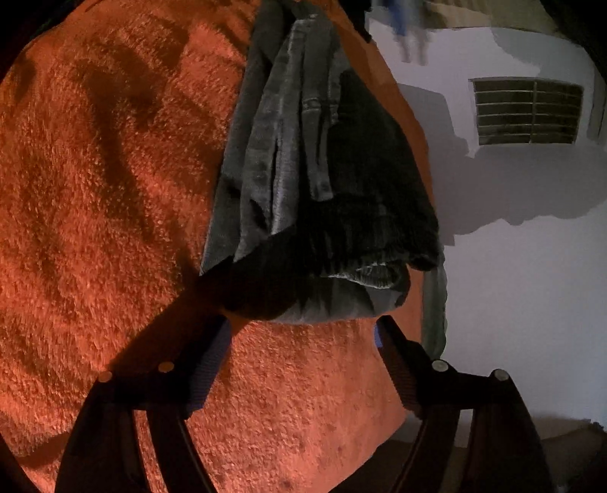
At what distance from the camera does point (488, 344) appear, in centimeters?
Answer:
Close to 82.5 cm.
